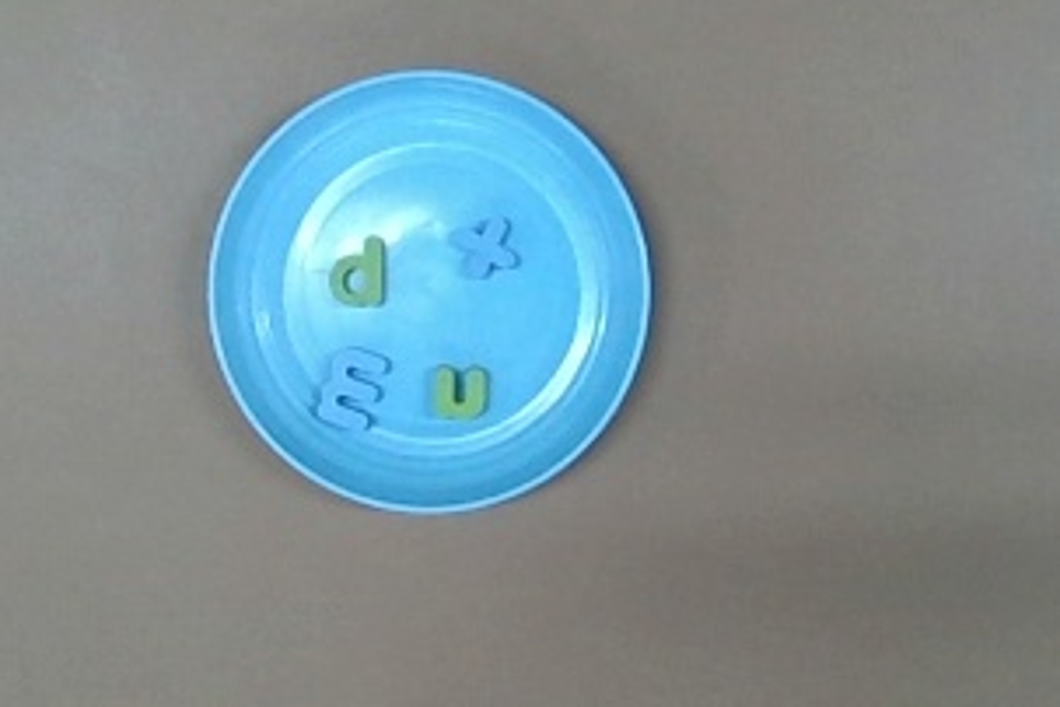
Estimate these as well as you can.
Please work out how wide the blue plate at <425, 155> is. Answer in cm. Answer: 20.2 cm
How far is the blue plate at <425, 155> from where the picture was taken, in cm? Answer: 63.1 cm
